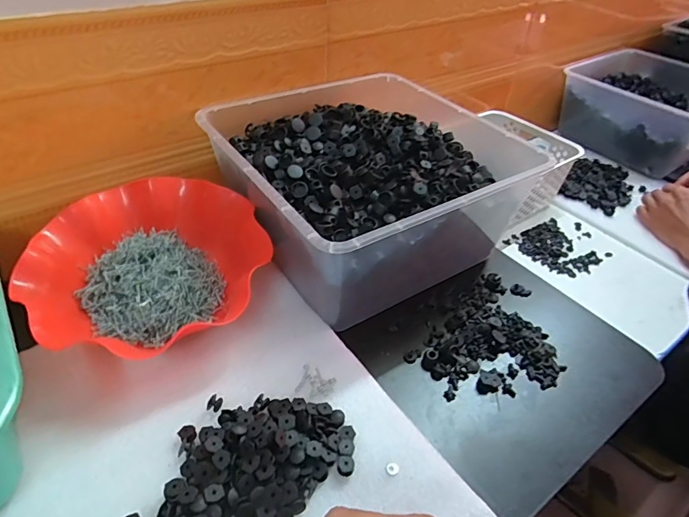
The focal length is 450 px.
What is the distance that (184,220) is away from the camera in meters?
0.520

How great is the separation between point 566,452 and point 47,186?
0.576 metres

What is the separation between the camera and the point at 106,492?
33.6 centimetres

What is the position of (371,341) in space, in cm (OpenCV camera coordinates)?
(2.8, 8.4, 46.1)

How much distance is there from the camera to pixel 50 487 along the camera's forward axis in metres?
0.339

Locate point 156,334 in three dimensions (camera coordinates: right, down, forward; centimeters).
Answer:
(-17.7, 7.1, 42.7)

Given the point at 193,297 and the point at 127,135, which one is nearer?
the point at 193,297

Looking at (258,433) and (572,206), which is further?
(572,206)

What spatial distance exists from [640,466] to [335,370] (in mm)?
1205

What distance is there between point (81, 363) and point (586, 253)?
74.3 cm

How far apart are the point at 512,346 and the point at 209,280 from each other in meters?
0.323

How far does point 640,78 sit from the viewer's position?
1.172 m

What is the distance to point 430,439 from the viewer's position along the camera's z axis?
1.282 feet

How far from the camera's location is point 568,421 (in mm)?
409

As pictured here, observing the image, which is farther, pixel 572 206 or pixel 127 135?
pixel 572 206

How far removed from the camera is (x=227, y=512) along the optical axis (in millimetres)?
314

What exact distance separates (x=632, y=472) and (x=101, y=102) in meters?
1.413

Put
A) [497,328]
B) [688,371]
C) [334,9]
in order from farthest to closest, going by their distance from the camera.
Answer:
1. [688,371]
2. [334,9]
3. [497,328]

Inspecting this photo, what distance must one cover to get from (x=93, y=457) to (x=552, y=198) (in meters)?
0.818

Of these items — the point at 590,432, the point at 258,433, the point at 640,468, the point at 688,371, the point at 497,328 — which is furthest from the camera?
the point at 640,468

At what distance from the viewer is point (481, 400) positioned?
1.388 feet

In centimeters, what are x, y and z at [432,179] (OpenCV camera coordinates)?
(9.0, -8.1, 46.4)

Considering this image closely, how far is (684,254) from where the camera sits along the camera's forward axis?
761mm
